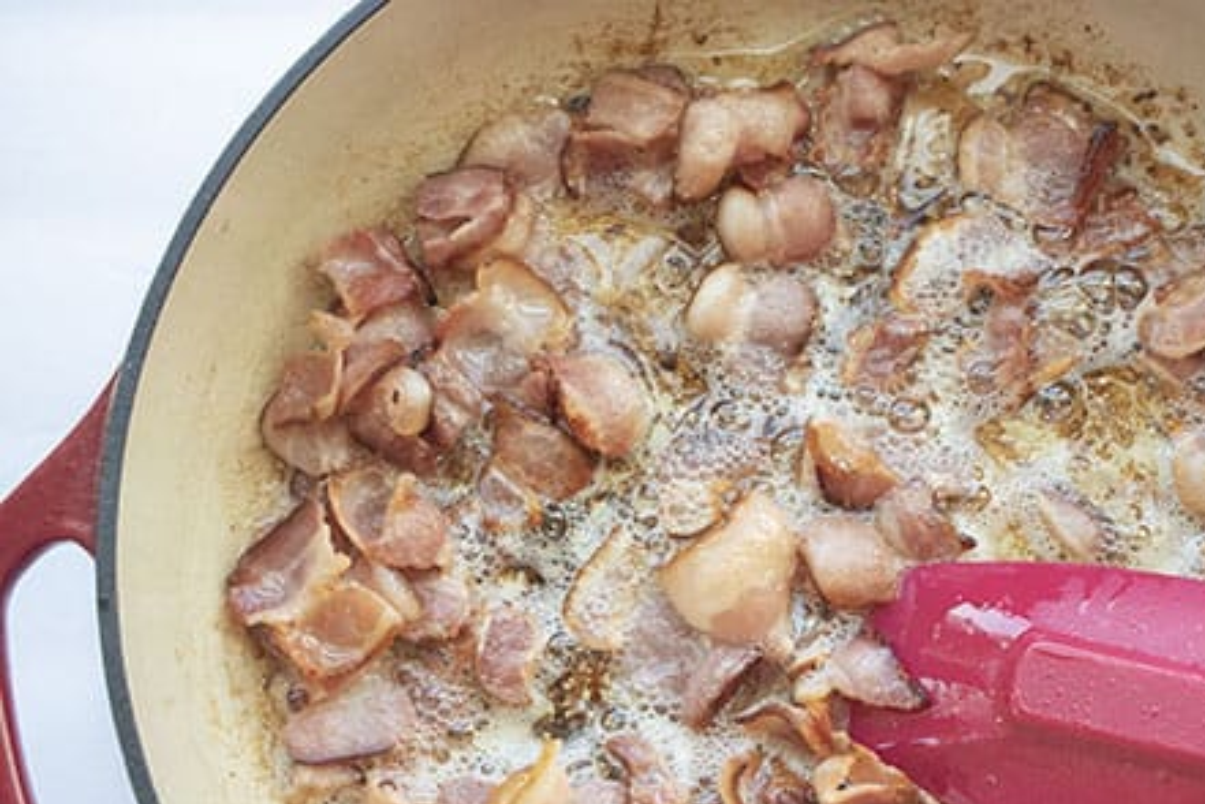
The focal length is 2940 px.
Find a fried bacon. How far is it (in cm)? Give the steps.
Location: (736, 135)
Edges: (673, 181), (801, 97)
Apparent span = sqrt((801 - 673)^2 + (181 - 97)^2) = 153 px
Physical span ≈ 3.0 cm
Distance from the camera = focal length * physical span / apparent span = 2940 * 3.0 / 153 = 57.6 cm
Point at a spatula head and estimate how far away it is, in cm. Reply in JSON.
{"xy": [1047, 761], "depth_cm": 54.3}
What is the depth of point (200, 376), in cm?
55.6
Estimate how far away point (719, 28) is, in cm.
59.2
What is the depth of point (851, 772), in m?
0.558
